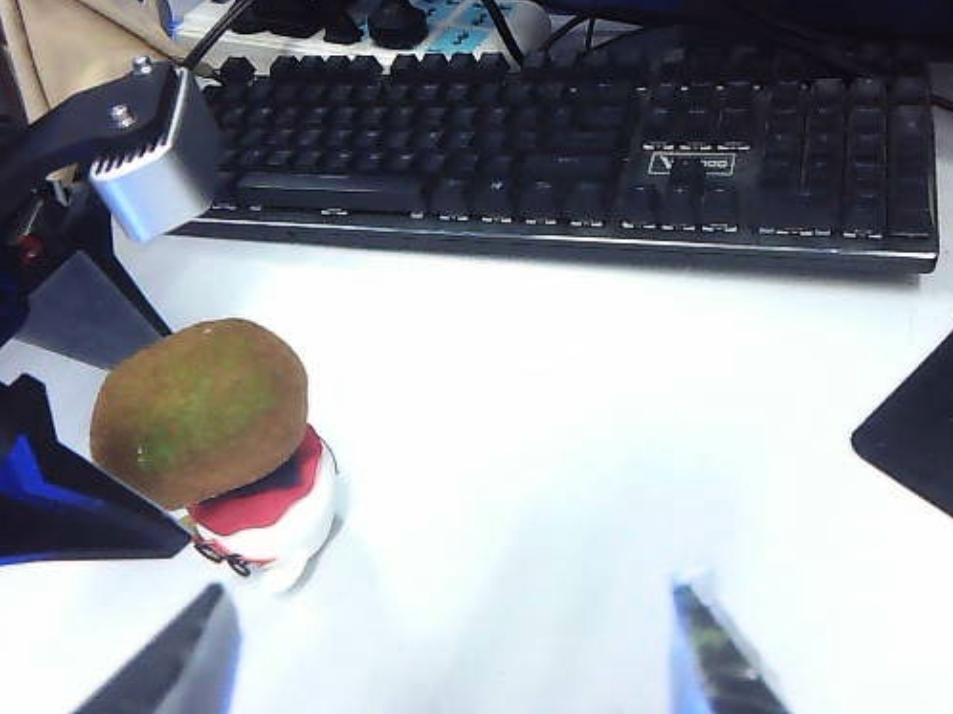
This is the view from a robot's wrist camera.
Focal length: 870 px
Q1. How far is the kiwi beyond where the jaws currently end, along the gripper axis (centimetres)?
A1. approximately 14.8 cm

Q2. Should the TCP slide left or right to align with the kiwi?
A2. left

